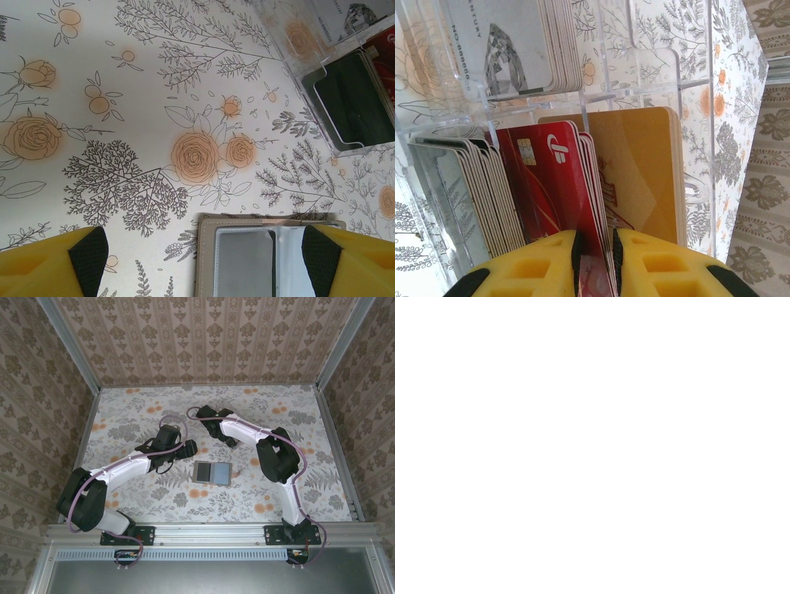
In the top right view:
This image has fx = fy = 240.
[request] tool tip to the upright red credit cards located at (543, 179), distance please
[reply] 31 millimetres
